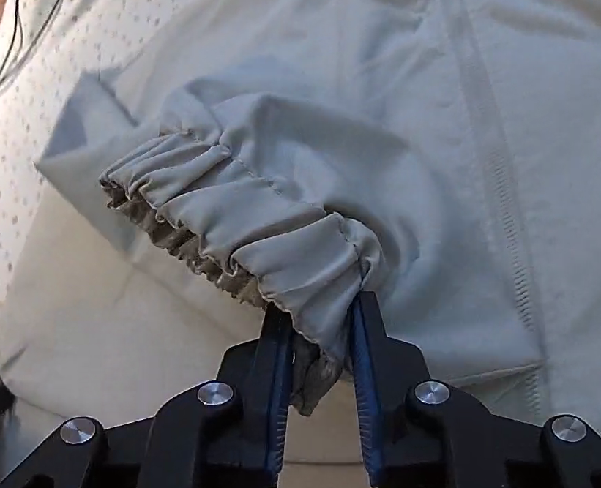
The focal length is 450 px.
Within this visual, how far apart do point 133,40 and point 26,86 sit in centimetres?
20.1

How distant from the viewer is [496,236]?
6.97 inches

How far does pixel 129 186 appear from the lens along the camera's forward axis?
128 mm

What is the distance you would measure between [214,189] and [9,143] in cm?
44.1

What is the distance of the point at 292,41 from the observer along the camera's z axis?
0.279 m

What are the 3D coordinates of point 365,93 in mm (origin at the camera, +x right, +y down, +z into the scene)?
(36, -83, 236)

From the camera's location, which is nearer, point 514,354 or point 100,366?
point 514,354

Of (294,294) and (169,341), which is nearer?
(294,294)

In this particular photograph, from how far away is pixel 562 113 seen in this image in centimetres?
18.5

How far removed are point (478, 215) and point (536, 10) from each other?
14.3 centimetres

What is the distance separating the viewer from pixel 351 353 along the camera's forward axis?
10.7cm

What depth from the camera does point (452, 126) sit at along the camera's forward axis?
0.207 meters

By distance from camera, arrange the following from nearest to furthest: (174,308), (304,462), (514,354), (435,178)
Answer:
(514,354)
(304,462)
(435,178)
(174,308)

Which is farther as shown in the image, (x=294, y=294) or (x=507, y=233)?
(x=507, y=233)

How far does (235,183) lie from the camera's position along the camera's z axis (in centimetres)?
12.6

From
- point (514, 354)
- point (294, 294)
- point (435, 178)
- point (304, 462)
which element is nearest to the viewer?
point (294, 294)

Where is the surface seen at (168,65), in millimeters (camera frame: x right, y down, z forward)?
(-107, -141, 329)

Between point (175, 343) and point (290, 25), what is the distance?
0.723 feet

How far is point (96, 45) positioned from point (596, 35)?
0.469 meters

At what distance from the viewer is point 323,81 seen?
25.1 cm

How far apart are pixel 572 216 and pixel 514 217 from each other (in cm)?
2.6

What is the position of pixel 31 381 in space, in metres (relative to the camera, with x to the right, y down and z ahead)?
(-0.173, 0.094, 0.245)

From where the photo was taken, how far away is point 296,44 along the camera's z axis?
0.904 ft
